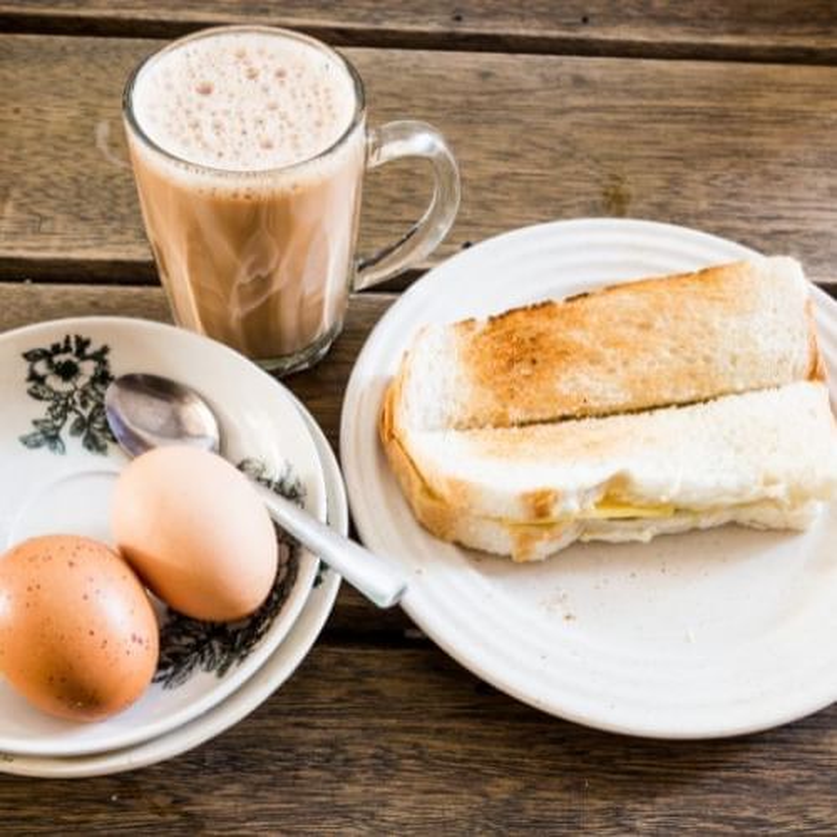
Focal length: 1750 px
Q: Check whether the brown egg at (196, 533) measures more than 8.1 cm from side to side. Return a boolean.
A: false
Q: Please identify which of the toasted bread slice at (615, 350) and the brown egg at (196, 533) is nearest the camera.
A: brown egg
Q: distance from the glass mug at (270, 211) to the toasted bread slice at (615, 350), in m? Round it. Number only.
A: 0.11
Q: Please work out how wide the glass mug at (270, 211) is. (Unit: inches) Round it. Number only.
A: 4
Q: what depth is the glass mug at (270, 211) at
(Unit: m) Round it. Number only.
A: 0.50
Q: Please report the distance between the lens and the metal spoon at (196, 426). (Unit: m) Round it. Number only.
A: 0.51
